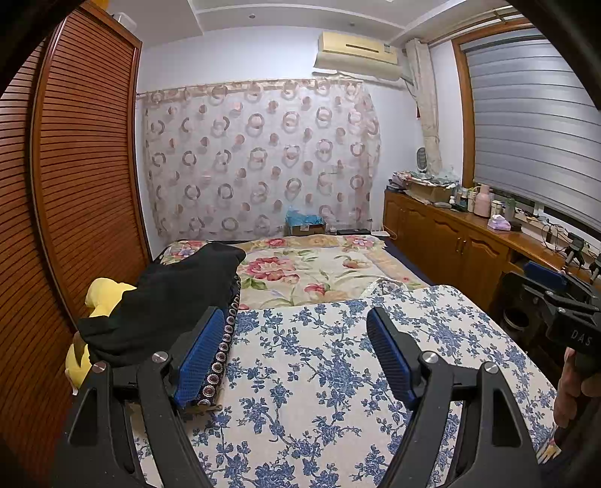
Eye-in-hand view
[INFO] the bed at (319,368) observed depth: 0.3 meters
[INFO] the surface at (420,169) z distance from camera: 2.0 meters
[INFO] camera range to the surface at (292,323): 0.4 meters
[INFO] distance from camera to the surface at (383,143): 2.0 meters
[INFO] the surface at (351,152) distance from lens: 2.0 meters
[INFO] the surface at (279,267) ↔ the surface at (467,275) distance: 1.2 meters
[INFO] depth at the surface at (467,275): 1.2 meters
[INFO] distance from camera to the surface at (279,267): 1.2 meters
